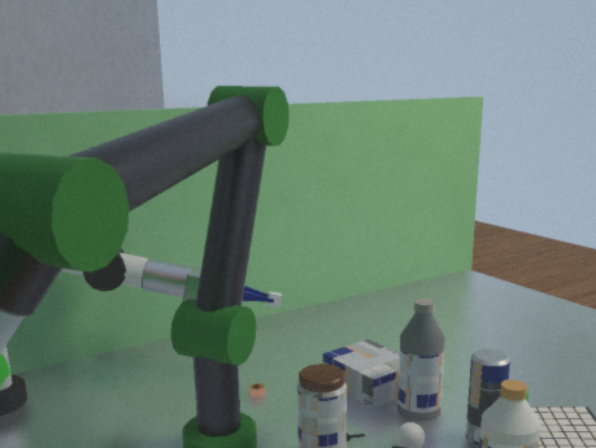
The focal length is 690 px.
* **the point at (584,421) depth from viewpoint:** 97.9 cm.
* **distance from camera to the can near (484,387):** 92.0 cm.
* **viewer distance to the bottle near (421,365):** 100.1 cm.
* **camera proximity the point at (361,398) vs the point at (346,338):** The point at (361,398).
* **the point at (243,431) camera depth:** 93.3 cm.
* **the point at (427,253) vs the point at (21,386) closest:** The point at (21,386).
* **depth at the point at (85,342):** 127.1 cm.
